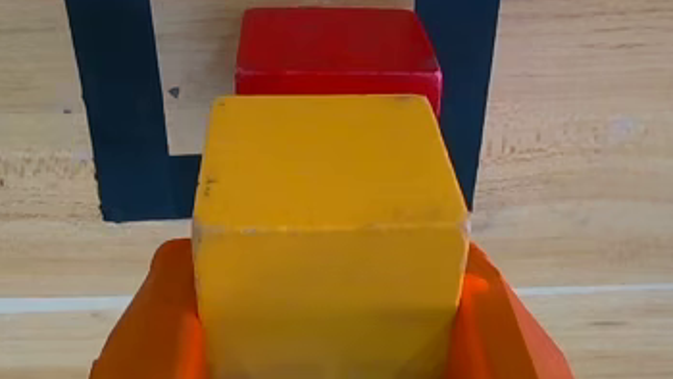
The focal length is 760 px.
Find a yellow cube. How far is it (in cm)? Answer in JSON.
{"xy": [331, 220], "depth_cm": 10.9}
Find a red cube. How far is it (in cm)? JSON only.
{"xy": [297, 50], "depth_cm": 15.3}
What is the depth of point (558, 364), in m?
0.107
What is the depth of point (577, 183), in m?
0.203
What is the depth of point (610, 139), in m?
0.195
